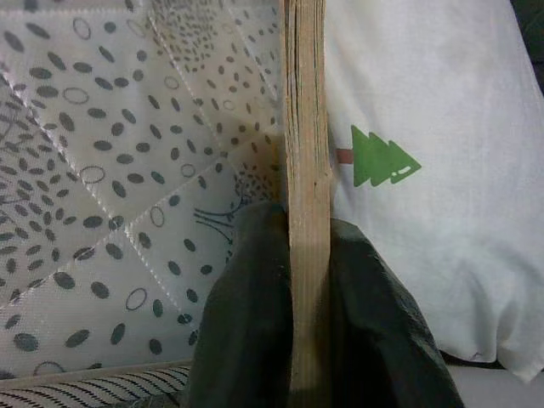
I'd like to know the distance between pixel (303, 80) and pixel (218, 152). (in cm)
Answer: 12.7
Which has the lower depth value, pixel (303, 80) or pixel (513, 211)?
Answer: pixel (303, 80)
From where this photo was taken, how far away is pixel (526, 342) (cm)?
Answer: 24.0
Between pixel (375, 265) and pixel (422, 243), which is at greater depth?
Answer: pixel (422, 243)
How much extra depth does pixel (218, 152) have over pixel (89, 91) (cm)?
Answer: 5.0
